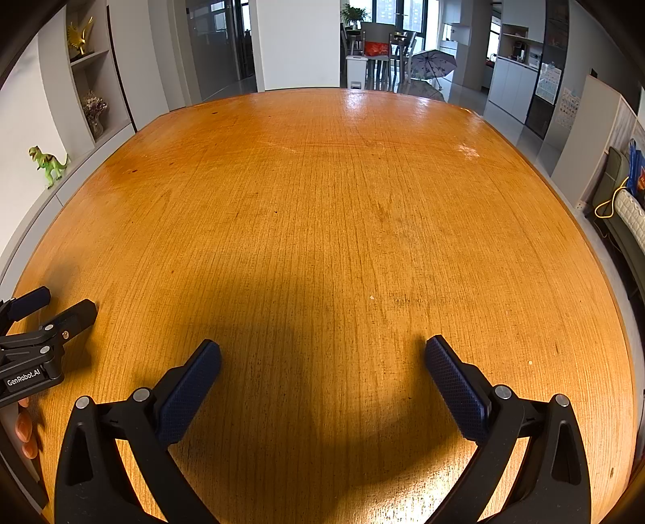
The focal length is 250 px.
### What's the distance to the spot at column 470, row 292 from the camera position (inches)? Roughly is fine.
5

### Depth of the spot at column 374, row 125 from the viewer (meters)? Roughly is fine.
0.27

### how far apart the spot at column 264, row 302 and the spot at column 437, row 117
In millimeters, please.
400

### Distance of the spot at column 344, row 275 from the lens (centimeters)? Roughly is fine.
14

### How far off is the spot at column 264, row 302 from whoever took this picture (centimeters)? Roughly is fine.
13

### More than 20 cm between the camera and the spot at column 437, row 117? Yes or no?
yes

